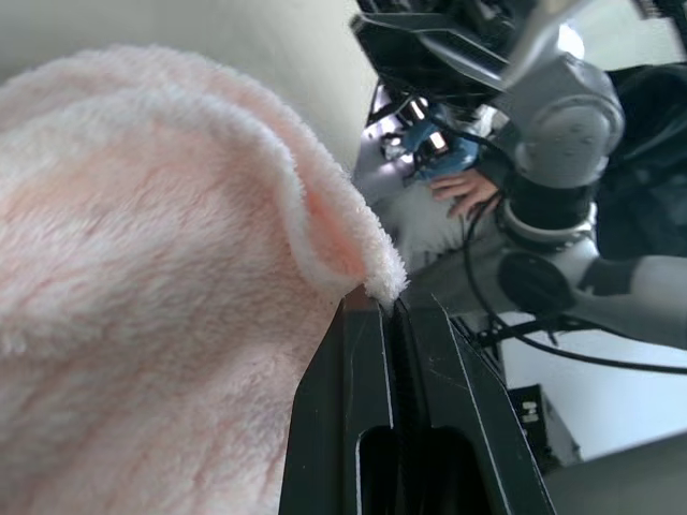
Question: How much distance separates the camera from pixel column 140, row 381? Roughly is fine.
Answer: Around 9 centimeters.

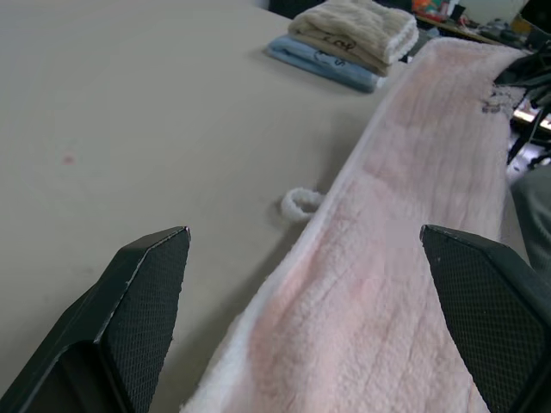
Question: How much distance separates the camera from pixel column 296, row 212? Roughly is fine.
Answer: Around 22 centimeters.

